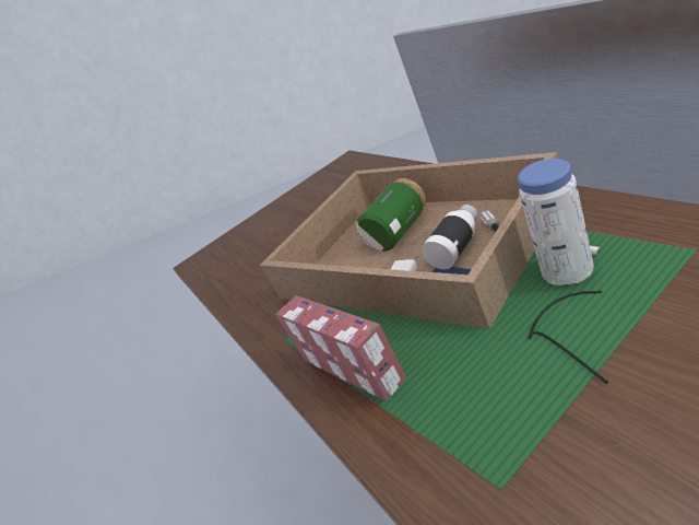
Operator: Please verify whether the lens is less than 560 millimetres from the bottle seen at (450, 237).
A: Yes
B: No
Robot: B: No
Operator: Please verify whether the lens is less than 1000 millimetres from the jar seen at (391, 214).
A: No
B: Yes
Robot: B: Yes
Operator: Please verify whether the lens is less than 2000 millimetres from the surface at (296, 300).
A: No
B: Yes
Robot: B: Yes
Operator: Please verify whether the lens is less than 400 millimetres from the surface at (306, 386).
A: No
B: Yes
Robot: A: No
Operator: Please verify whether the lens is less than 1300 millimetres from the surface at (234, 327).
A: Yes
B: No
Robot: A: Yes
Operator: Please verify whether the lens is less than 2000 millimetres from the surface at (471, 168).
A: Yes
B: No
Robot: A: Yes
